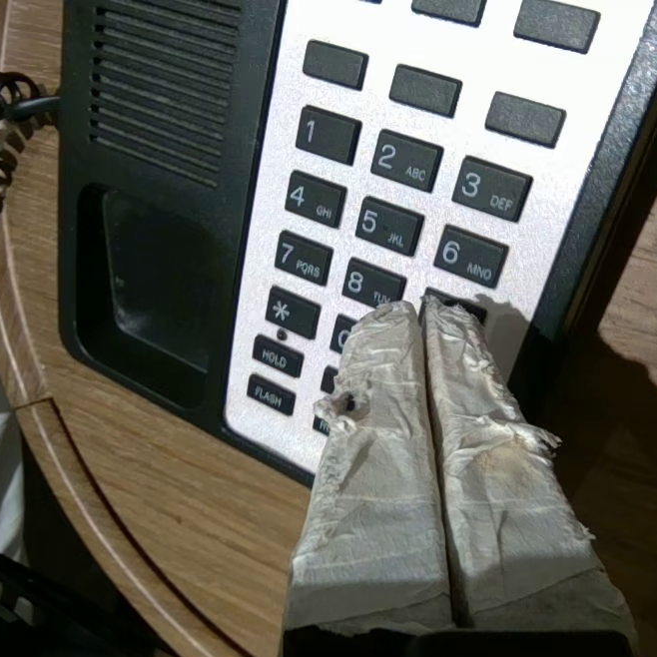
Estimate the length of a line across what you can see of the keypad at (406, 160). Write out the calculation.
Actual size ≈ 1.4 cm
Endpoints: (375, 151), (437, 170)
Size in pixels = sqrt((437 - 375)^2 + (170 - 151)^2) = 65 px
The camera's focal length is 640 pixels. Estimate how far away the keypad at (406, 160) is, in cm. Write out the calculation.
Depth = focal length * actual size / size in pixels = 640 * 1.4 / 65 = 13.8 cm
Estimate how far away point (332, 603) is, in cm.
7.0
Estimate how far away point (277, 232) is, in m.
0.157
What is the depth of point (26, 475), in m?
0.695
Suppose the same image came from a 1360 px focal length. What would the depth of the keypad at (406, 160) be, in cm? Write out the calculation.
Depth = focal length * actual size / size in pixels = 1360 * 1.4 / 65 = 29.3 cm
